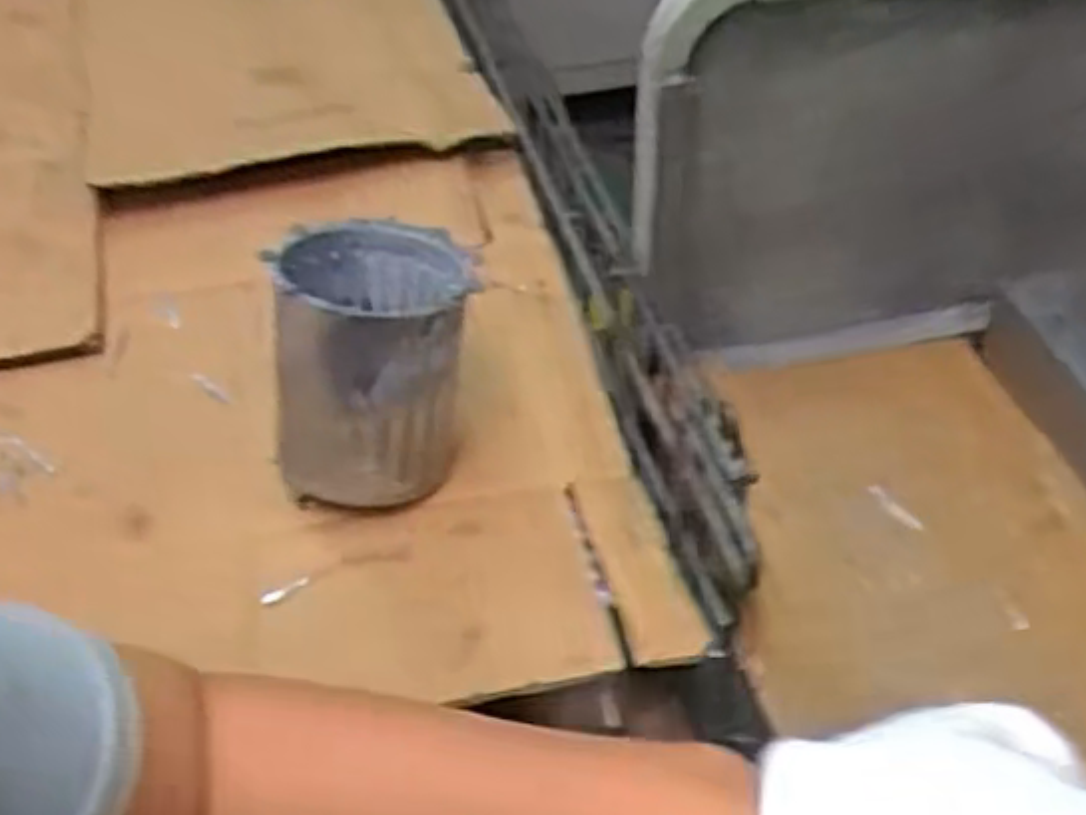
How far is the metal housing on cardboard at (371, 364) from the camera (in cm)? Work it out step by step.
Edge pixels: (371, 219), (371, 510)
Physical span ~ 14.3 cm
Span in pixels = 510 - 219 = 291 px
Focal length ~ 1210 px
Distance from the camera = focal length * physical span / span in pixels = 1210 * 14.3 / 291 = 59.5 cm
